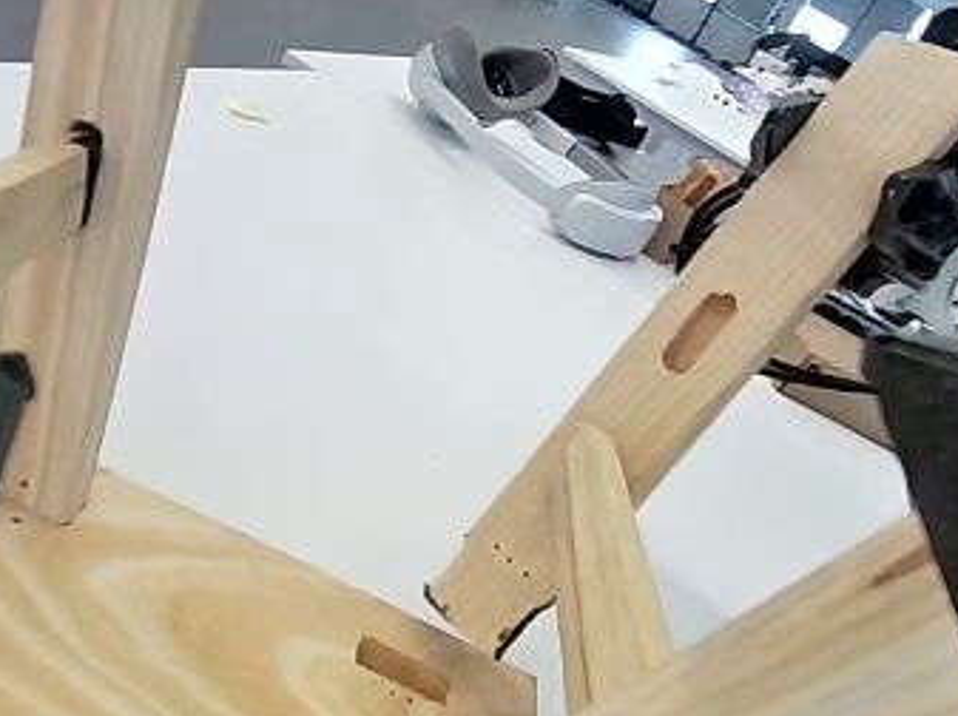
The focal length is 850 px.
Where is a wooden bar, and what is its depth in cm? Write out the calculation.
Pixel: (908, 98)
Endpoints: (459, 624), (948, 52)
Span in the image = sqrt((948 - 459)**2 + (624 - 52)**2) = 753 px
Real span ~ 24.2 cm
Distance from the camera = focal length * real span / span in the image = 850 * 24.2 / 753 = 27.3 cm
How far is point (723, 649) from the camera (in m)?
0.137
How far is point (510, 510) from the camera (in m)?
0.304
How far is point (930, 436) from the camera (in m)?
0.086
